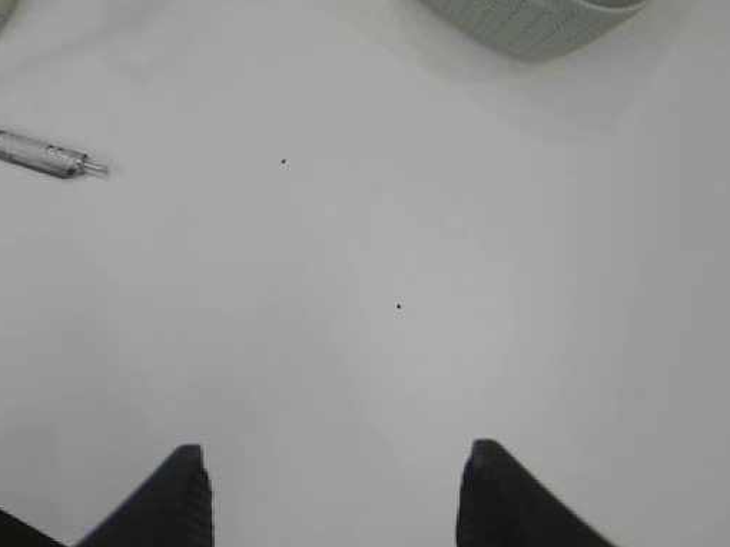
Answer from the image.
[request] What distance along the pointing axis separates the jaws from the grey pen near (x=57, y=162)? Measure in millimetres. Answer in JSON.
[reply] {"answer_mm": 275}
[request] How far to the left or right of where the gripper is pointing is the grey pen near (x=57, y=162)? Measure in millimetres. Answer in JSON. Use signs: + is right.
[reply] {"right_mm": -138}
